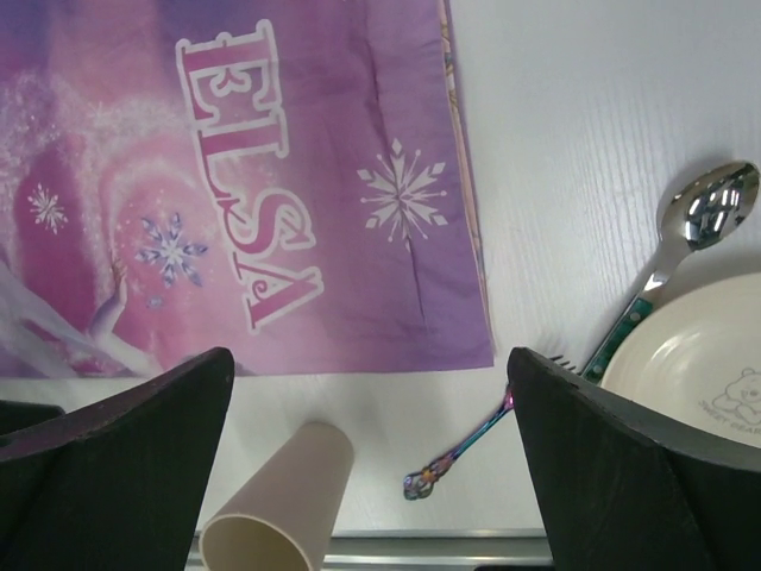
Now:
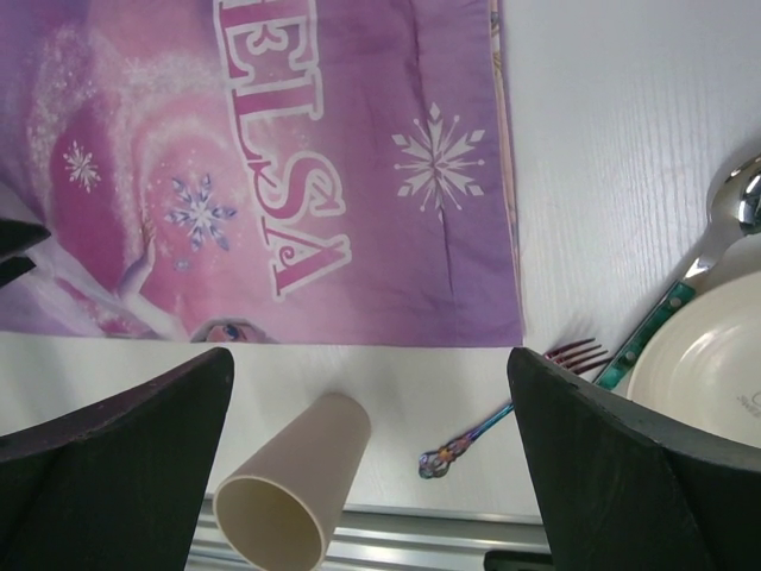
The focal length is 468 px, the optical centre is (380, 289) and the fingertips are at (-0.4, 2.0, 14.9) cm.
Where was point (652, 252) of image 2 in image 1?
[610, 270]
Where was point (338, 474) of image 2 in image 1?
[324, 502]
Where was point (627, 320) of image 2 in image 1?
[592, 336]
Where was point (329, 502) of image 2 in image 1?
[316, 533]
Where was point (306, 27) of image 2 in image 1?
[268, 70]
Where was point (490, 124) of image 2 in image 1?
[450, 157]
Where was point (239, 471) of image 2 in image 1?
[224, 509]
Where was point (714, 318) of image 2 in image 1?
[672, 329]
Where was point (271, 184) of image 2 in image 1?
[241, 221]
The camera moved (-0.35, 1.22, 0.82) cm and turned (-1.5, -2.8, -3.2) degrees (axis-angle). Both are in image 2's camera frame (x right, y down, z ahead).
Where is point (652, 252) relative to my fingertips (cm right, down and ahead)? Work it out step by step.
In image 1: (610, 270)
Lens distortion: small
With the camera's turn undone = (610, 270) rotated by (1.5, 2.8, 3.2) degrees = (640, 271)
Shift in y = 271 − 252 = 19 px
Pixels from centre = 271 − 289 = -18 px
Depth = (focal length × move down − pixels from centre × move ahead) / shift = (468 × 1.22 − (-18) × 0.82) / 19 = (570.96 − (-14.76)) / 19 = 585.72 / 19 = 30.8 cm
Right of the camera ≈ 18.1 cm
Down from the camera ≈ -2.4 cm
From the fingertips = (right, down, depth) − fingertips = (18.1, -2.4, 30.8) − (-0.4, 2.0, 14.9) = (18.5, -4.4, 15.9) cm
If I closed now, would that point be between the fingertips? no
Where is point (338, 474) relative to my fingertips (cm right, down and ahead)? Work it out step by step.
In image 1: (324, 502)
Lens distortion: small, but there's too little parallax to triangulate reliably
Estimated depth ≈ 33.8 cm
Right of the camera = (x − centre x) × depth / focal length = (338 − 380) × 33.8 / 468 = -3.0 cm
Down from the camera = (y − centre y) × depth / focal length = (474 − 289) × 33.8 / 468 = 13.4 cm
From the fingertips = (right, down, depth) − fingertips = (-3.0, 13.4, 33.8) − (-0.4, 2.0, 14.9) = (-2.6, 11.4, 18.9) cm
If I closed now, would that point be between the fingertips? no
